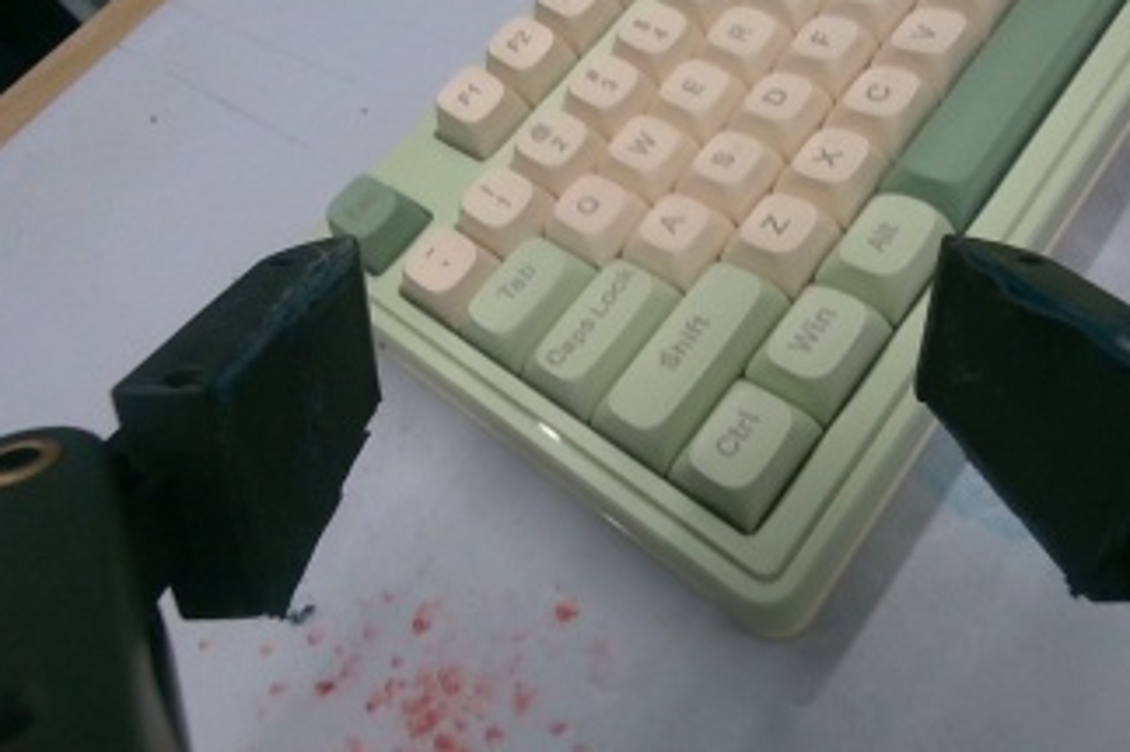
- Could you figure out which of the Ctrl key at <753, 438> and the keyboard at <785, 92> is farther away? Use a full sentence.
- Between the Ctrl key at <753, 438> and the keyboard at <785, 92>, the greater distance from the camera belongs to the keyboard.
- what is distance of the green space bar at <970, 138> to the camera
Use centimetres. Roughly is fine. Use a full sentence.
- From where the picture was taken, the green space bar at <970, 138> is about 15 centimetres away.
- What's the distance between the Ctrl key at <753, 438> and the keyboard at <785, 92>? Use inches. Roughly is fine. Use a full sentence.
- Measured point to point, the Ctrl key at <753, 438> and the keyboard at <785, 92> are 3 inches apart.
